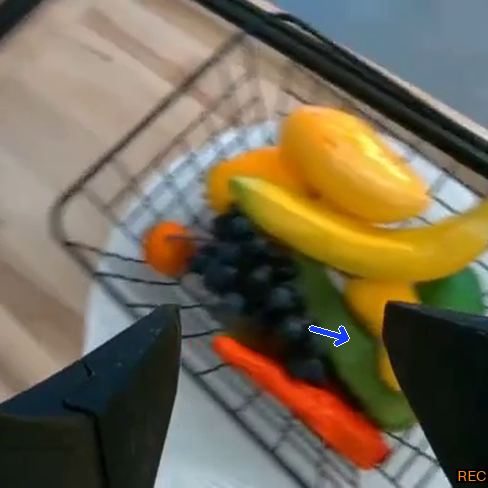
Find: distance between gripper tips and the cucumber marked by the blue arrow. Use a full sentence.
The straight-line distance between the gripper tips and the cucumber marked by the blue arrow is 230 millimeters.
